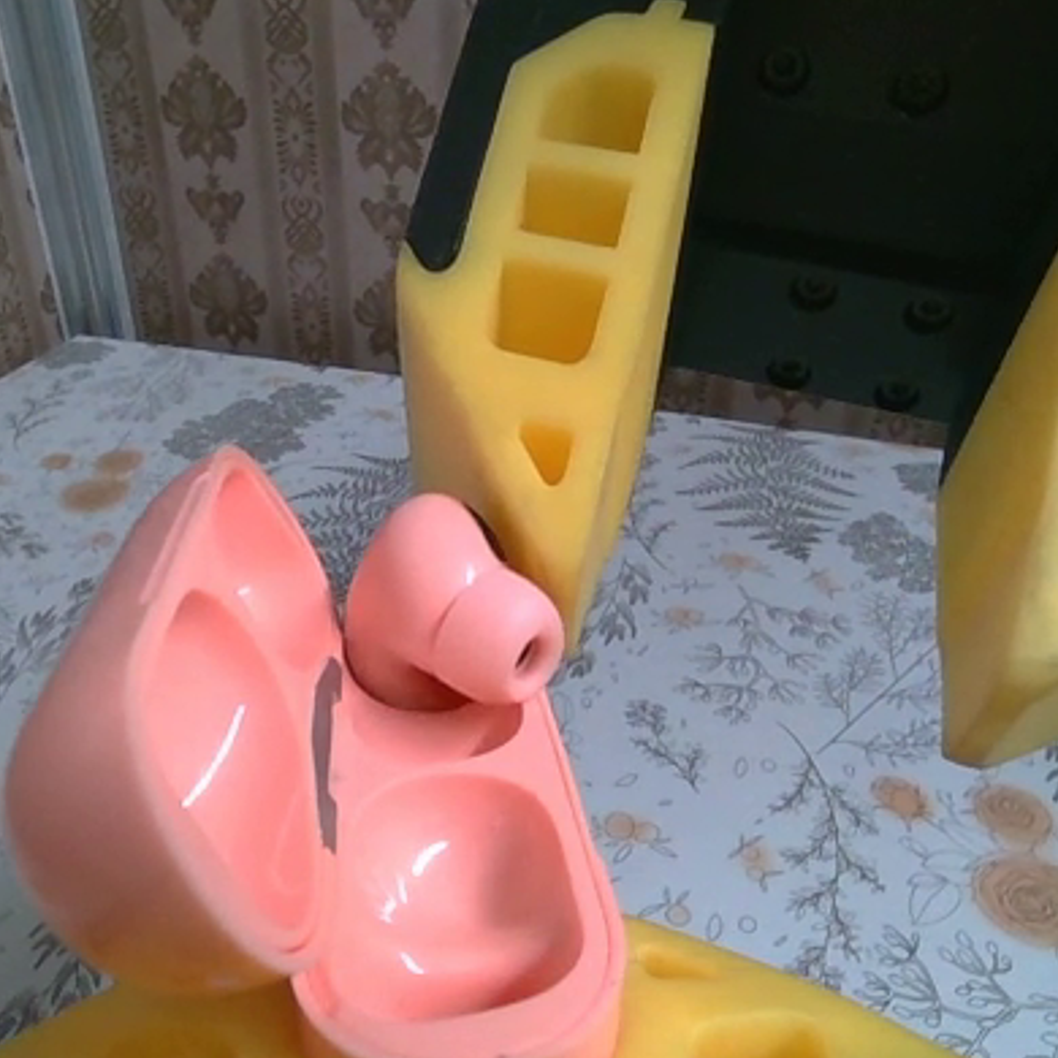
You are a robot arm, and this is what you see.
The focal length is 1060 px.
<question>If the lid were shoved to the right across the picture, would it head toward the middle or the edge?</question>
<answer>the middle</answer>
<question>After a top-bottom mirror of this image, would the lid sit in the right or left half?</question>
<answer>left</answer>
